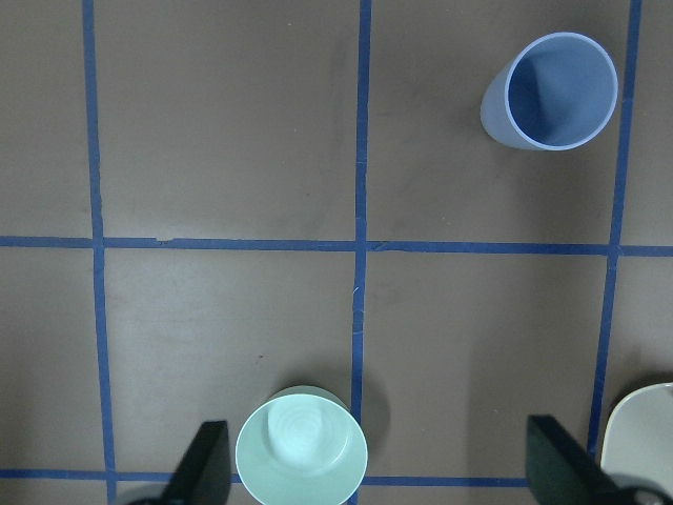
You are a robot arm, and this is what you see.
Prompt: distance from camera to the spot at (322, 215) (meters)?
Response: 0.449 meters

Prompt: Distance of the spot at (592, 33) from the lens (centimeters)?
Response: 42.6 centimeters

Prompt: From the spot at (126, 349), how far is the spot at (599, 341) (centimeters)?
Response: 45.7 centimeters

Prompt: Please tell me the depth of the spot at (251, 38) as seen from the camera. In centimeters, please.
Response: 42.5 centimeters

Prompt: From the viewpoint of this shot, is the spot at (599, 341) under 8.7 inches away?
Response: no

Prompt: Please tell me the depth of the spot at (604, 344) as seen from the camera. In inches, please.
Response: 18.4 inches

